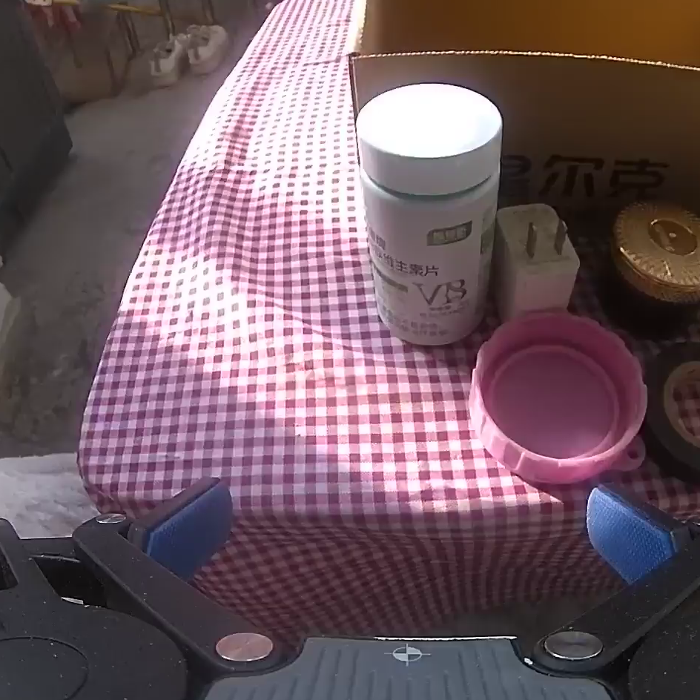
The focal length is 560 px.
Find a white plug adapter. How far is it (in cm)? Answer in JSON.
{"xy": [536, 260], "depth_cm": 21.1}
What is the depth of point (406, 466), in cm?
21.3
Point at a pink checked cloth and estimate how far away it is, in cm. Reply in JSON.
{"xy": [290, 342], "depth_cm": 24.3}
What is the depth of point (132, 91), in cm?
128.8
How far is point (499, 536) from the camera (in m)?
0.208
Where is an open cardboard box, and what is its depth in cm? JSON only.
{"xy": [668, 112], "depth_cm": 20.8}
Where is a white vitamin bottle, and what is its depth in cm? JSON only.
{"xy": [427, 216], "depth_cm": 18.0}
